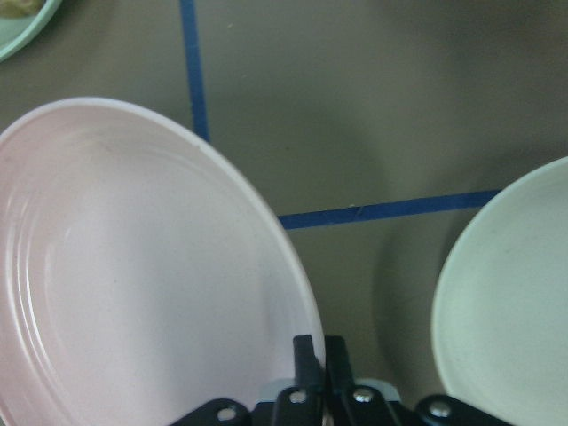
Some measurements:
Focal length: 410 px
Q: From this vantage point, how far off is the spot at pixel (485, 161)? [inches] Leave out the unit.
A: 10.4
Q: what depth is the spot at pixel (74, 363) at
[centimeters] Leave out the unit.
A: 20.6
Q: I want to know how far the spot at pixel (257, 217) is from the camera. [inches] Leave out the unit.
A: 6.5
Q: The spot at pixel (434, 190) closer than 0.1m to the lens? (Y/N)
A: N
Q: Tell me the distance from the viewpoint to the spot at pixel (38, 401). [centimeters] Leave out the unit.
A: 20.8
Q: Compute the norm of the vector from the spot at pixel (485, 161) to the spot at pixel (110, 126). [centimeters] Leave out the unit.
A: 22.1
